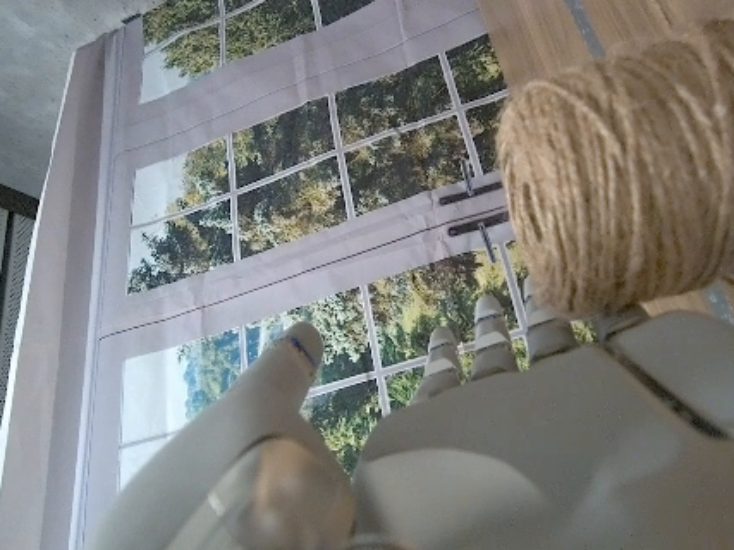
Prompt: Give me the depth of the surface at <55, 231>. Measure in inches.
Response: about 31.6 in

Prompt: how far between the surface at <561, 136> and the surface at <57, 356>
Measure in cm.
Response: about 85.0 cm

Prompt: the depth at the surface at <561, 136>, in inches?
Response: about 3.6 in

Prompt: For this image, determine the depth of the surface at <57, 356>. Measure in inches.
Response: about 28.1 in

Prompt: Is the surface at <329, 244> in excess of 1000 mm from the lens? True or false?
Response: false

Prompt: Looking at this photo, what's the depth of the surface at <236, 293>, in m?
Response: about 0.629 m

